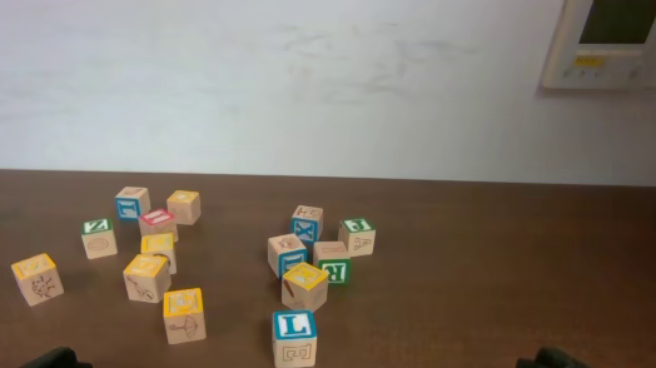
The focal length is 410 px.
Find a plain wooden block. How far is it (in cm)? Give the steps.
Location: (34, 269)
Opposite edges: (30, 258), (47, 300)
Apparent size = √((47 − 30)² + (300 − 258)²) = 45 px
Actual size ≈ 4.2 cm
Depth = focal length × actual size / apparent size = 410 × 4.2 / 45 = 38.3 cm
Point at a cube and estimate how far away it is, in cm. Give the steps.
Location: (148, 279)
Opposite edges: (147, 255), (147, 302)
Apparent size = 302 − 255 = 47 px
Actual size ≈ 4.3 cm
Depth = focal length × actual size / apparent size = 410 × 4.3 / 47 = 37.5 cm
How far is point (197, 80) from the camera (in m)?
0.577
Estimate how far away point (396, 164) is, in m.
0.631
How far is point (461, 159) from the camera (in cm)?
62.1
